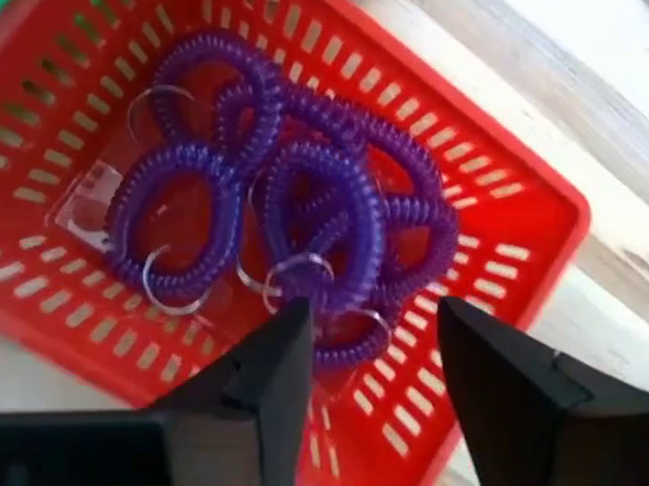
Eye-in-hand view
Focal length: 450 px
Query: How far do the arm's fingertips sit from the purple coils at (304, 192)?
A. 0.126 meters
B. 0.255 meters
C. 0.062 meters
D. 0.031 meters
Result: C
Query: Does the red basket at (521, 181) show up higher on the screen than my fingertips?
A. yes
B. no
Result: A
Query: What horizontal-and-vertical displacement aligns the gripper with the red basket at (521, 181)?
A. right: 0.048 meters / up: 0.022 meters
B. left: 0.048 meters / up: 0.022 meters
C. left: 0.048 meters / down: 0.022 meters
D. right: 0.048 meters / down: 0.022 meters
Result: A
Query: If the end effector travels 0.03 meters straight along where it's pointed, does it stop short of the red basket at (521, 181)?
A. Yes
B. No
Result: A
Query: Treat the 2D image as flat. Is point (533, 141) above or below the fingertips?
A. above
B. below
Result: A
